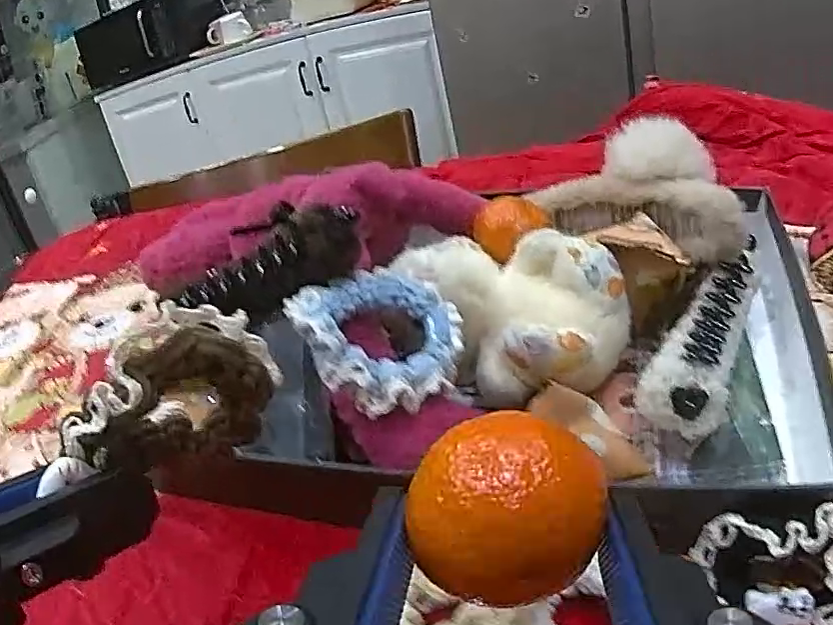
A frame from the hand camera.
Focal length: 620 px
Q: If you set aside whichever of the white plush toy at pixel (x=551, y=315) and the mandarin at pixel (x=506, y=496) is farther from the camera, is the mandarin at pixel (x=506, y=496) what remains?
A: yes
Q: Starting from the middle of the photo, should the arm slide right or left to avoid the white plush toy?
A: left
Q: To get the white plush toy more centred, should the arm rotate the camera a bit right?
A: yes
